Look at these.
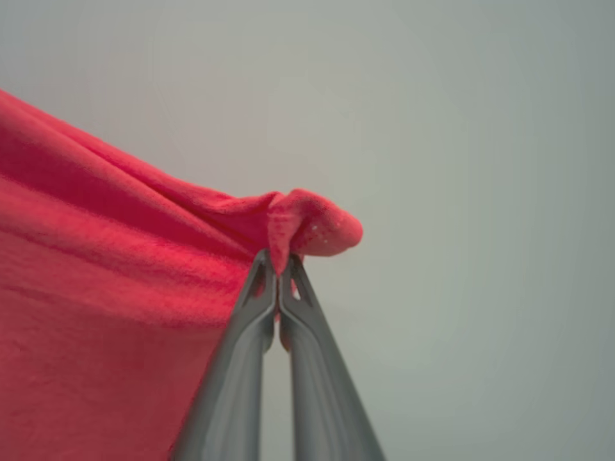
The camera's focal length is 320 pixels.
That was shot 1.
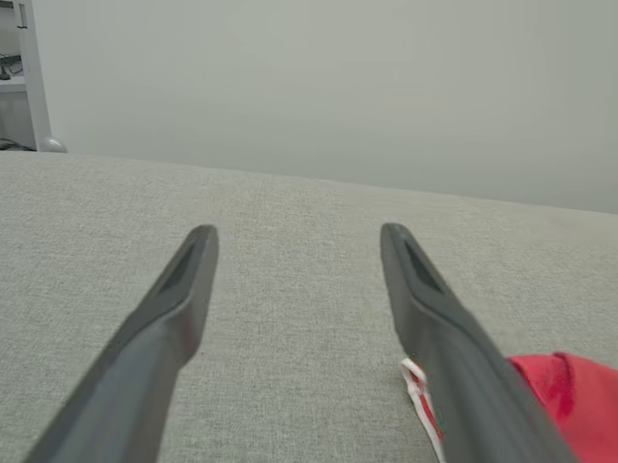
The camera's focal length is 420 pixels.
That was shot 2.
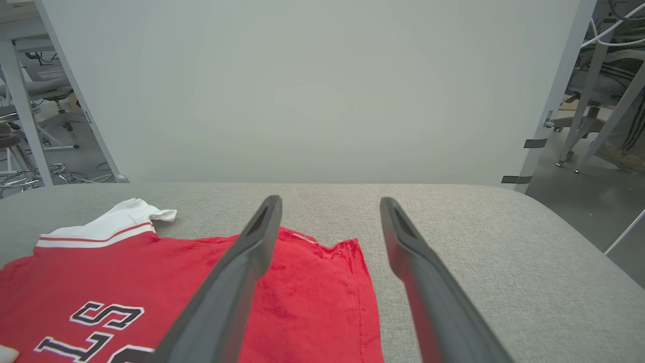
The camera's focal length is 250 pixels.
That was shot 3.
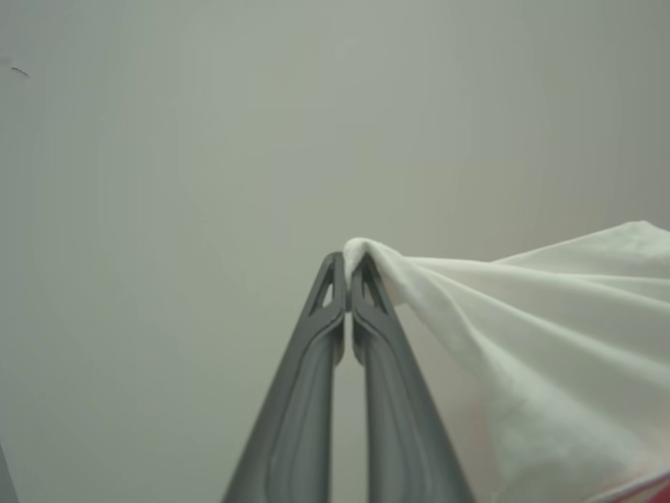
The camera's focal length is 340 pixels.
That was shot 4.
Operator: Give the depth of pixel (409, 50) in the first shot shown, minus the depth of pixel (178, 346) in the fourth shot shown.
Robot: -159 mm.
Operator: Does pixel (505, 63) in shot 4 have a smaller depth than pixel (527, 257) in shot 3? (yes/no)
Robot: No.
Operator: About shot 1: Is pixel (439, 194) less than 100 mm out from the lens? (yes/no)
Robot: No.
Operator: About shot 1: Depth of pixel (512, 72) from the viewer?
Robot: 227 mm.
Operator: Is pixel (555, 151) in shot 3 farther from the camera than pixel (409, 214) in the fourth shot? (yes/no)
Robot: Yes.
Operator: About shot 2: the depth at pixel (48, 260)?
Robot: 281 mm.
